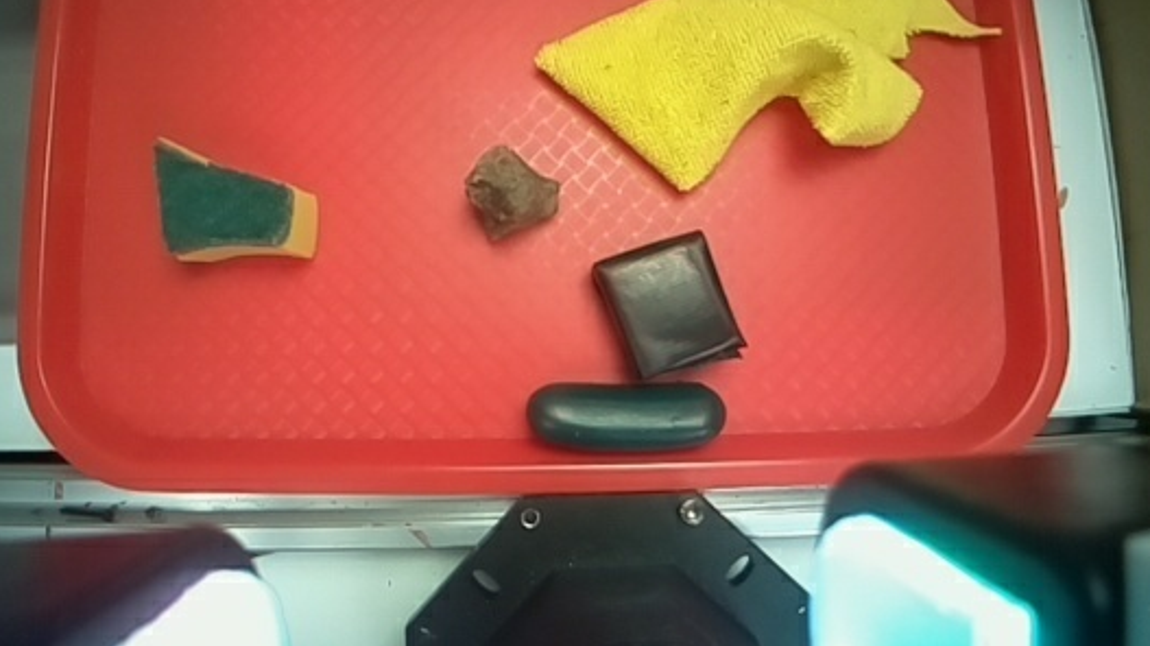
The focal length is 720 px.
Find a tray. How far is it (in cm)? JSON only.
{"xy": [88, 73], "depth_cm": 28.7}
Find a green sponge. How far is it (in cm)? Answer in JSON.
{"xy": [232, 208], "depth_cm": 25.6}
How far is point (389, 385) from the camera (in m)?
0.279
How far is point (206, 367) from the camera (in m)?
0.280
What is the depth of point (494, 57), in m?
0.288
